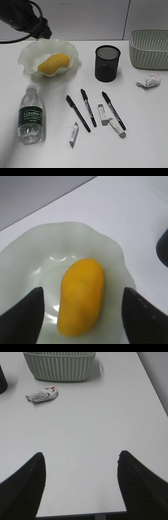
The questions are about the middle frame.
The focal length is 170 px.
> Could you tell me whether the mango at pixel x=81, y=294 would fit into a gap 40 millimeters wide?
Nope
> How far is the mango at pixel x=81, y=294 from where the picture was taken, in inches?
Roughly 9.3 inches.
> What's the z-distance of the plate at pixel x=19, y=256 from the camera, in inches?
Close to 11.1 inches.
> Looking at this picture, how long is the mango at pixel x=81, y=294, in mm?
Maybe 108 millimeters.
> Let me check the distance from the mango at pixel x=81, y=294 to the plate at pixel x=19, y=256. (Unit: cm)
Approximately 12.3 centimeters.
